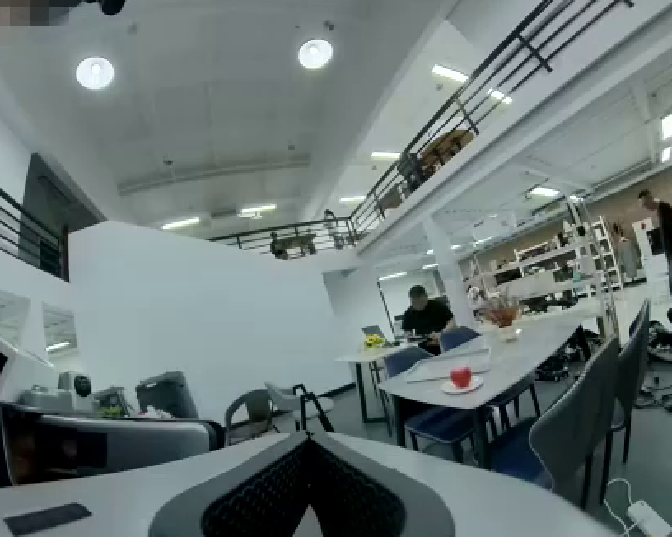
What distance is the spot at pixel (180, 145) from the camera at? No need to be exact. About 5.1 meters.
Distance of the spot at pixel (238, 336) from the lens? No need to be exact. About 3.2 meters.
What depth would a depth sensor at the camera report for the spot at pixel (476, 343)? No need to be exact. About 1.4 meters.
